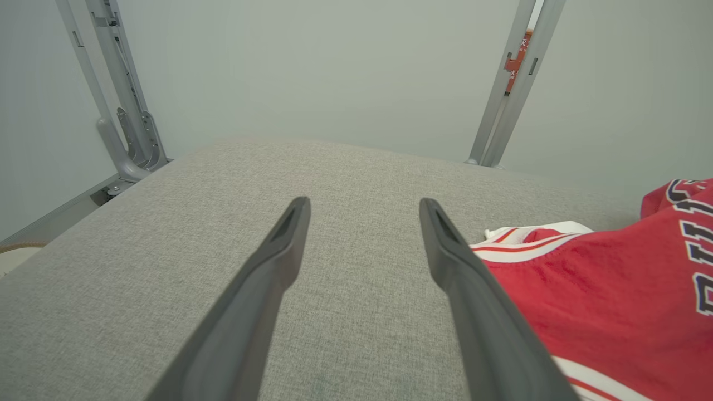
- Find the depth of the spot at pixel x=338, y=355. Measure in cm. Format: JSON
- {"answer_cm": 17.2}
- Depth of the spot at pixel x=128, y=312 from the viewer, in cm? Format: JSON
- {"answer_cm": 18.6}
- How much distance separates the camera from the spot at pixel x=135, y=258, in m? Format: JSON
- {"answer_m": 0.225}
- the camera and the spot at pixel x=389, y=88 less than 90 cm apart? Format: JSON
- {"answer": true}
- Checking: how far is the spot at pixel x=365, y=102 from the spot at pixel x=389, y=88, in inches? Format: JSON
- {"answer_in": 2.7}
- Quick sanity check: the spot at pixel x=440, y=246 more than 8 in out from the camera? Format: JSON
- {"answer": false}
